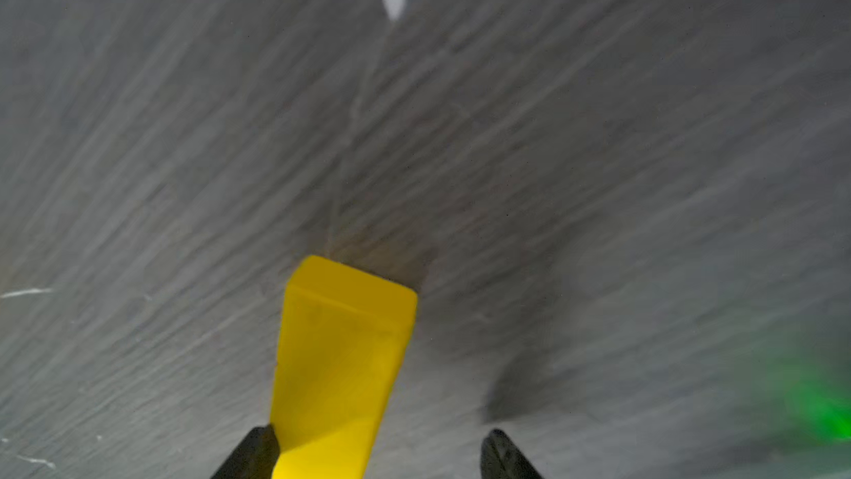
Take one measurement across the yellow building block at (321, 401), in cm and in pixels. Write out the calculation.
Actual span ≈ 2.6 cm
Opposite edges: (274, 386), (380, 421)
Span in pixels = sqrt((380 - 274)^2 + (421 - 386)^2) = 112 px
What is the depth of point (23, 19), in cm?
6.9
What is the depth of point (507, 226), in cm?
7.7
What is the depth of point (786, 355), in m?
0.082
